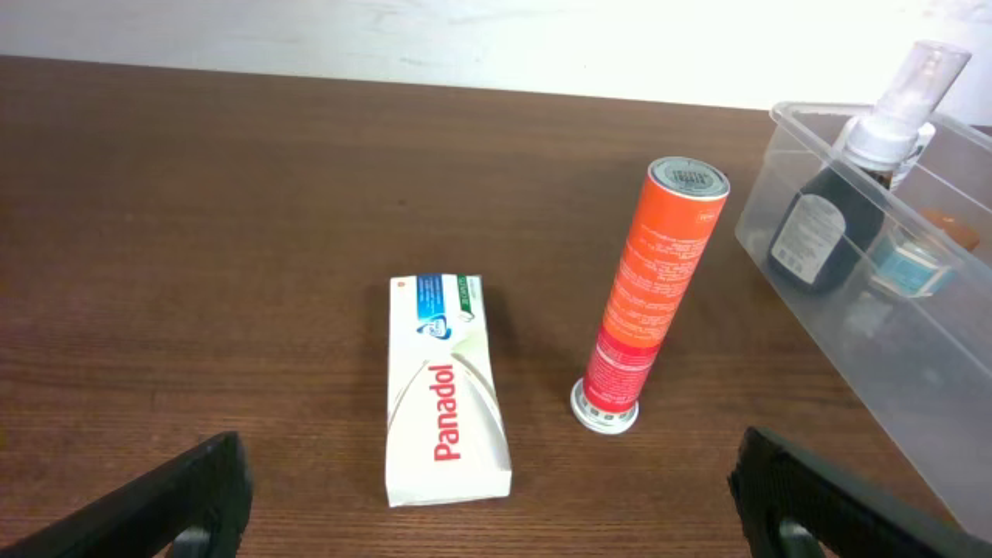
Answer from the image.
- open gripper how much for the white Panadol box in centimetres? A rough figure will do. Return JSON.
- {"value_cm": 5}
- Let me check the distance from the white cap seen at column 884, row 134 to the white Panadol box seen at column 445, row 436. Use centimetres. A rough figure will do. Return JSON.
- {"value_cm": 28}
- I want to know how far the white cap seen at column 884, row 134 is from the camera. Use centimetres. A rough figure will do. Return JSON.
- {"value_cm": 27}
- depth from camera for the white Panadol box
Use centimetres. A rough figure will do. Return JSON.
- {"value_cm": 21}
